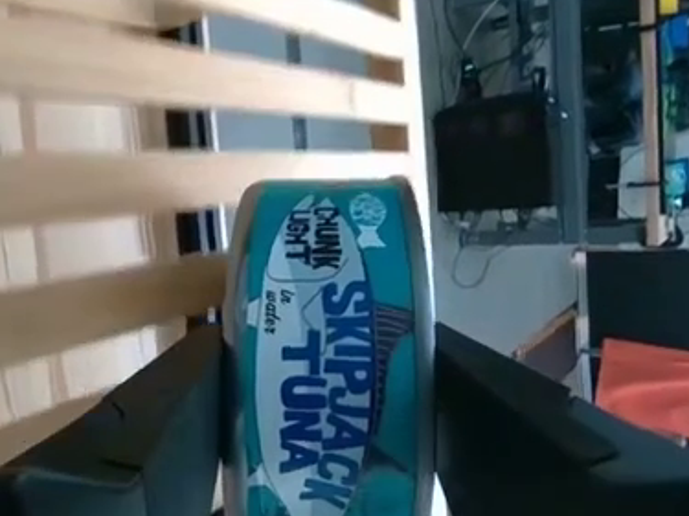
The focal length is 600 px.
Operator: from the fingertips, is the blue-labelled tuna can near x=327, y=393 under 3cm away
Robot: Yep
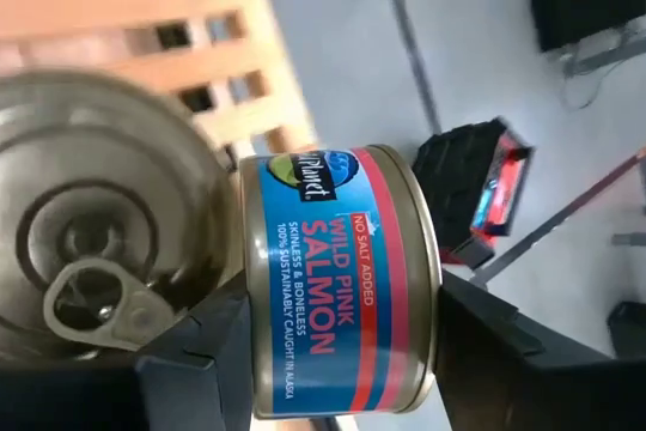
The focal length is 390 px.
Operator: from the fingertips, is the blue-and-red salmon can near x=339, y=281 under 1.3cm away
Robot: Nope
